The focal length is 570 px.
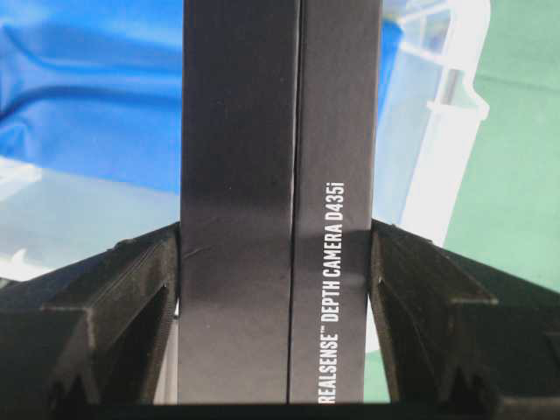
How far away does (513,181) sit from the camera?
0.390 m

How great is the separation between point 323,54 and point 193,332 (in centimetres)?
7.8

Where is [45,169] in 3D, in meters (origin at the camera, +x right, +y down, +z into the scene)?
(-0.178, -0.037, 0.437)

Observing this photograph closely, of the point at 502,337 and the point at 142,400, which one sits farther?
the point at 142,400

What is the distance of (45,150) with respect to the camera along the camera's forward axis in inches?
17.05

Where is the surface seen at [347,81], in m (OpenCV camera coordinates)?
(0.017, -0.033, 0.139)

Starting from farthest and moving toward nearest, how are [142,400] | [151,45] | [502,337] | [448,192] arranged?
[151,45] > [448,192] > [142,400] > [502,337]

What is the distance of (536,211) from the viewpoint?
393 mm

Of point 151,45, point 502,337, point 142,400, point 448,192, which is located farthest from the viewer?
point 151,45

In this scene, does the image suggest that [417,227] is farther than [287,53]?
Yes

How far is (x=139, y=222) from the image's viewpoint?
0.442 meters

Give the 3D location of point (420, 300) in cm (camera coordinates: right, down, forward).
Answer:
(2.8, 1.7, 11.3)

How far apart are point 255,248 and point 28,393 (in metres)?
0.074

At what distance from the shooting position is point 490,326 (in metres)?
0.086

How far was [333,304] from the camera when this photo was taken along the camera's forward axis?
148mm

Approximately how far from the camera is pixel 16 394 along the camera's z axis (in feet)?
0.258

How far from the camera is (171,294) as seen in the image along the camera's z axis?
0.484 feet

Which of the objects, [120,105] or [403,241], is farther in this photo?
[120,105]

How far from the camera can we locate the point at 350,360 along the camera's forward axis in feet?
0.491

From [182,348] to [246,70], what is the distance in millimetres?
73

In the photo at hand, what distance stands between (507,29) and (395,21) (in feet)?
0.254

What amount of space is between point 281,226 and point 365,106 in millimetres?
36

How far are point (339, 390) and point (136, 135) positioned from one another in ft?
1.038
